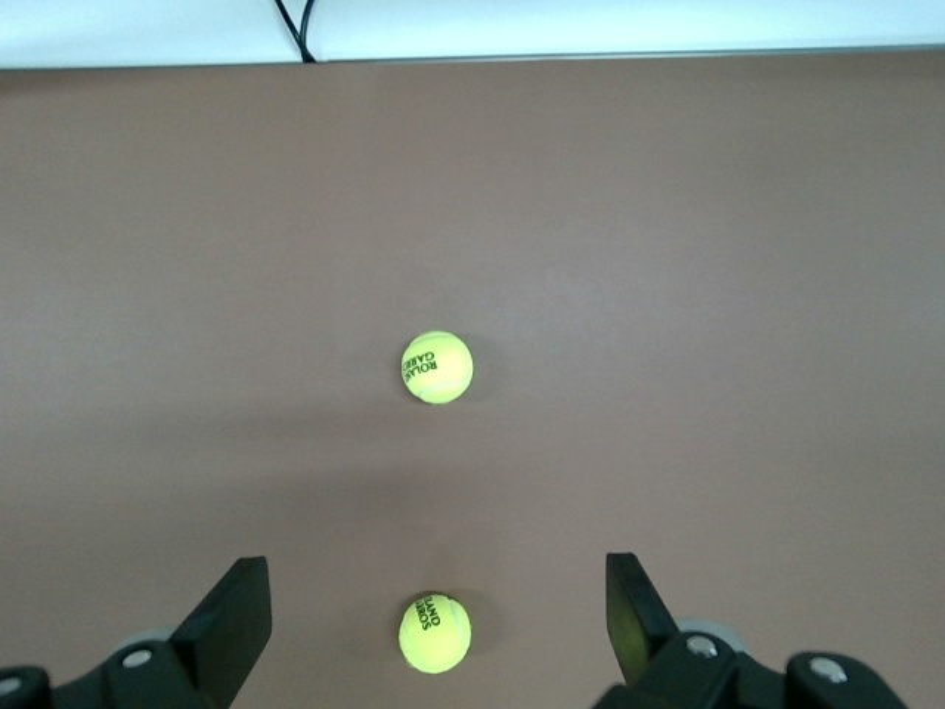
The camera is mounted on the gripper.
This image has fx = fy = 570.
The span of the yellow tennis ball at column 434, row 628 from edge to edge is 2.5 inches.
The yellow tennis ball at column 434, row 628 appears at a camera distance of 20.1 inches.
